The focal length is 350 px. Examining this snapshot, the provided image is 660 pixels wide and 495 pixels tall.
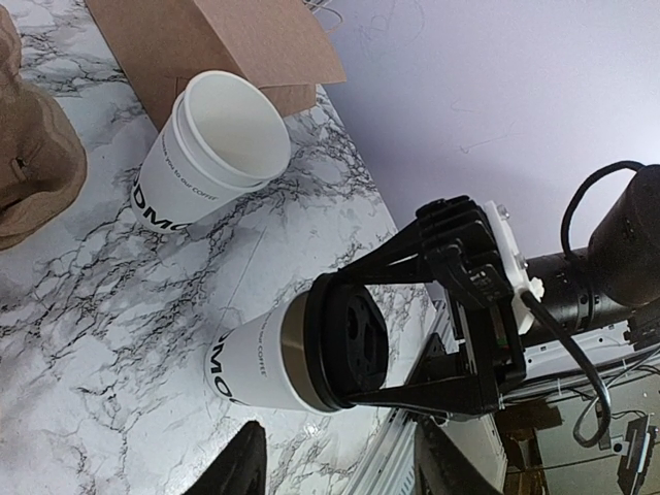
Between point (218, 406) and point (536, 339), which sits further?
point (218, 406)

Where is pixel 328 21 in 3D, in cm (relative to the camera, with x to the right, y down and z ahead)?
(-1.8, -51.2, 64.9)

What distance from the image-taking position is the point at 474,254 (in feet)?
0.394

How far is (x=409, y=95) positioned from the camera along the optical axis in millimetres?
634

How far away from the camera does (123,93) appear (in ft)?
0.911

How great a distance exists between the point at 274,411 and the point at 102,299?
185 mm

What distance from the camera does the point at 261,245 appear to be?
1.209 ft

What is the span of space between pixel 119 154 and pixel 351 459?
0.401 m

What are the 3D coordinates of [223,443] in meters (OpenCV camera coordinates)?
(-0.094, 0.157, 0.251)

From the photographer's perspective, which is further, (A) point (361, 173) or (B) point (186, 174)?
(A) point (361, 173)

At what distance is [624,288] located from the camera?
137 millimetres

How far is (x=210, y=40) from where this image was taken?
0.236 meters

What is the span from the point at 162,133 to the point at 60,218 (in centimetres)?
10.6

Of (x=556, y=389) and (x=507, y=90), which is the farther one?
(x=556, y=389)

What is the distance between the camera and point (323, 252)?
1.490 ft

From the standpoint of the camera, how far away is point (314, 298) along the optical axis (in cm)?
19.7

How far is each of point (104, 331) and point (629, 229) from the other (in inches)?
12.73

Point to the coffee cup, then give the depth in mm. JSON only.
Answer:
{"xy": [249, 361], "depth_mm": 217}
